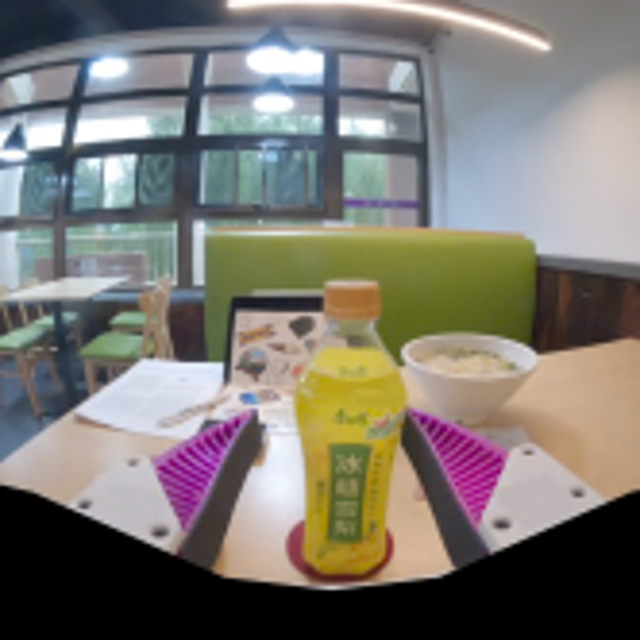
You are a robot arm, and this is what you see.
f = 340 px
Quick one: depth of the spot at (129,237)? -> 271.1 centimetres.
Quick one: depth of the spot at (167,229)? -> 278.0 centimetres.
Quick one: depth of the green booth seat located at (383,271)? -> 135.5 centimetres.
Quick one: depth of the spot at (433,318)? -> 138.3 centimetres.
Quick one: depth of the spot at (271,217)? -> 293.4 centimetres.
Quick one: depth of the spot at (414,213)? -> 317.2 centimetres.
